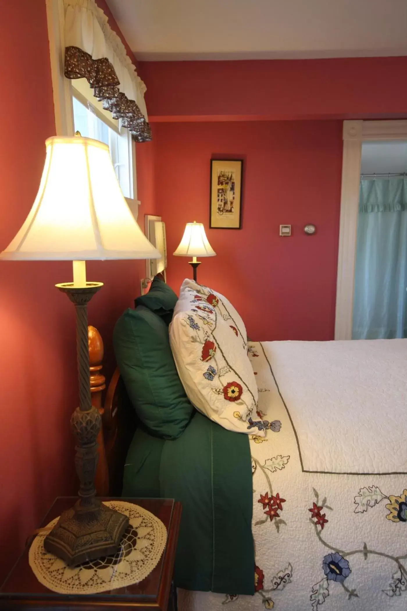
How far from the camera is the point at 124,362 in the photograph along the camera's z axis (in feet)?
4.11

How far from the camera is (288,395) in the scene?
156 cm

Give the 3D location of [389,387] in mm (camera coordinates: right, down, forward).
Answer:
(781, 347, 1634)

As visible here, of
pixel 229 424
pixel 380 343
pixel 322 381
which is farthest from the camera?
pixel 380 343

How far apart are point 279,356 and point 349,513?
1.02 meters

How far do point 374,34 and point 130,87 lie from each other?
136cm

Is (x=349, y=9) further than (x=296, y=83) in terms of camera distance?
No

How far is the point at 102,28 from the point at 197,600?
2.00 meters

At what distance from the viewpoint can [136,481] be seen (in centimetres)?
119

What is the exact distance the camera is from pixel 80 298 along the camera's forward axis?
0.78 meters

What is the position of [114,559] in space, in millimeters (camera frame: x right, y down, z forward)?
(-190, 542, 828)

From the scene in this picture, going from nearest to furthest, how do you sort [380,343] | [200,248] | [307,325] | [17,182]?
[17,182], [380,343], [200,248], [307,325]

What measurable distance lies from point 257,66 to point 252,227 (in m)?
1.14

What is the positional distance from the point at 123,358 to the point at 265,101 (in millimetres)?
1943

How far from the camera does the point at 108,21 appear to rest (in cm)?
181

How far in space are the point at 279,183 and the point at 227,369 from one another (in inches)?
85.8

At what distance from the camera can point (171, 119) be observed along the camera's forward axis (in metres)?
2.52

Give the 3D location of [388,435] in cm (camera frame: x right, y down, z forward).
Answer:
(60, 42, 127)

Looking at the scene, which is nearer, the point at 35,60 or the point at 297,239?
the point at 35,60

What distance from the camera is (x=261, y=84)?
239cm

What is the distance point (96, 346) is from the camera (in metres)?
1.03

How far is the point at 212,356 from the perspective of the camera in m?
1.33

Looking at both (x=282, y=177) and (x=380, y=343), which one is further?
(x=282, y=177)
